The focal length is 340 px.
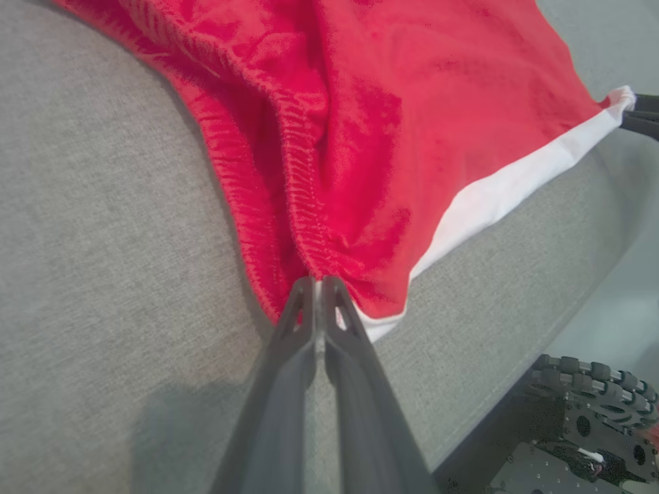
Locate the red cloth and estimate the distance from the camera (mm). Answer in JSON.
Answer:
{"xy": [367, 103], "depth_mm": 138}

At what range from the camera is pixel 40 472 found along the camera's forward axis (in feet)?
0.296

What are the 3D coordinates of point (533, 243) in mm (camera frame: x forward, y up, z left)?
(195, 2, -118)

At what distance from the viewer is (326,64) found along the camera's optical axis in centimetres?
13.9

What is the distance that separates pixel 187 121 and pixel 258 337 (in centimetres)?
9.3

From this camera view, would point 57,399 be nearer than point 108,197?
Yes

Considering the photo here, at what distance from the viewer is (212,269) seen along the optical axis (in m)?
0.125

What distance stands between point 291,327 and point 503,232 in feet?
0.495

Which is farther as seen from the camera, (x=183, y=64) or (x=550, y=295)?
(x=550, y=295)

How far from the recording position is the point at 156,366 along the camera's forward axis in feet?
0.359

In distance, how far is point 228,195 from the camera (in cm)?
13.0

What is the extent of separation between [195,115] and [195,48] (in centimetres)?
2.4

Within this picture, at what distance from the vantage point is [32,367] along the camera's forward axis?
0.096 metres

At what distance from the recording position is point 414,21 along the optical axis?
192 millimetres

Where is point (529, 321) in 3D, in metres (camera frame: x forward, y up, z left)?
(0.181, -0.040, -0.109)

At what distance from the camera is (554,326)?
0.616 ft

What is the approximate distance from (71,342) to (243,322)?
0.054m
